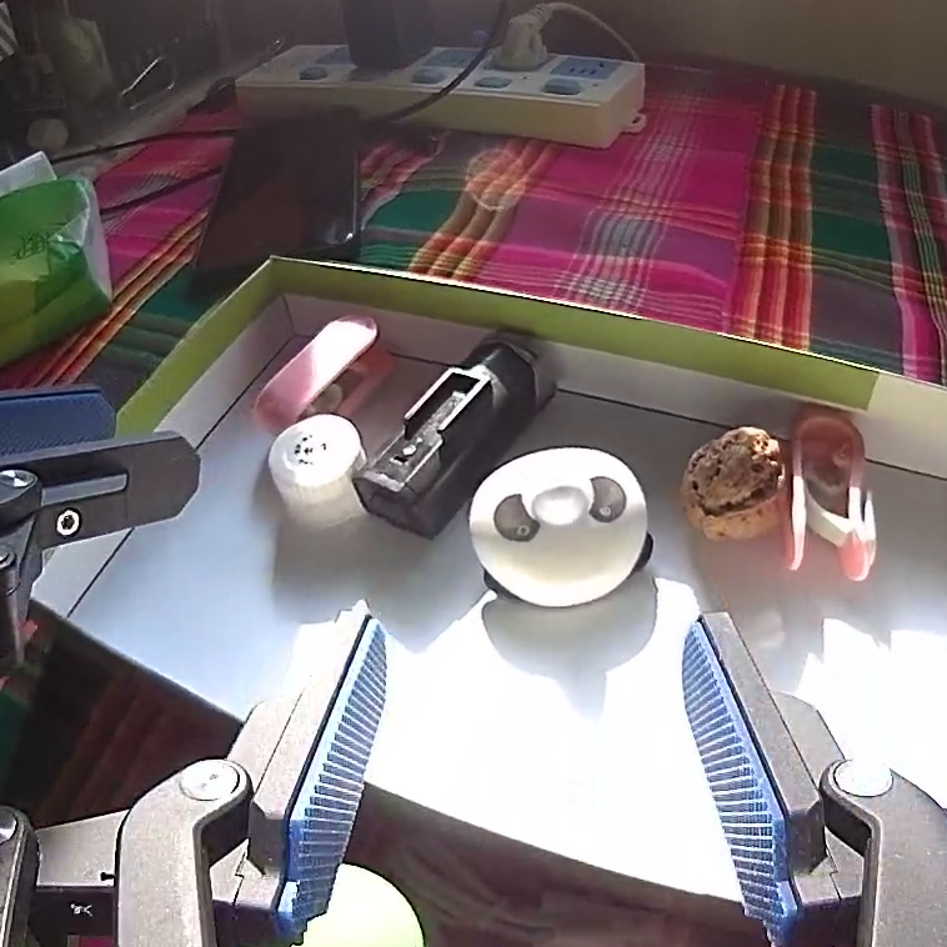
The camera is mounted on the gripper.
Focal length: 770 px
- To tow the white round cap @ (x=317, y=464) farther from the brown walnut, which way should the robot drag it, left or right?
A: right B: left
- B
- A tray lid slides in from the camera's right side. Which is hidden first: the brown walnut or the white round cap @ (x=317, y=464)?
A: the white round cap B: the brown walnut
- B
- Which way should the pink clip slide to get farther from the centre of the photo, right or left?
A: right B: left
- A
